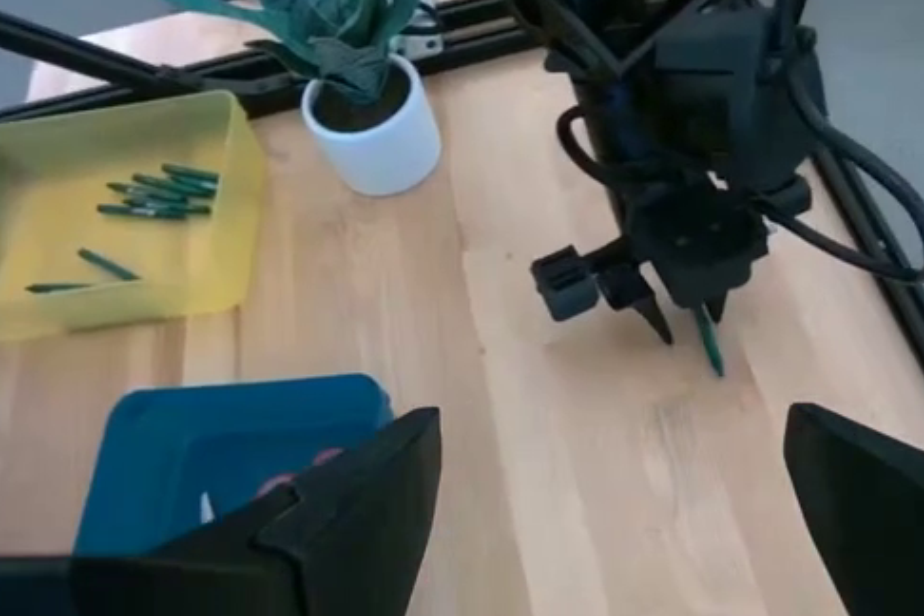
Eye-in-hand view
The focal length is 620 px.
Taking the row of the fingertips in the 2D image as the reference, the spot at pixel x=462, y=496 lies below it.
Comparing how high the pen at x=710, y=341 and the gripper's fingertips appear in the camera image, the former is higher.
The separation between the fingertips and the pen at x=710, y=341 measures 34.6 centimetres.
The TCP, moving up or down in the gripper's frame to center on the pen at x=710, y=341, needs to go 11.1 centimetres down.
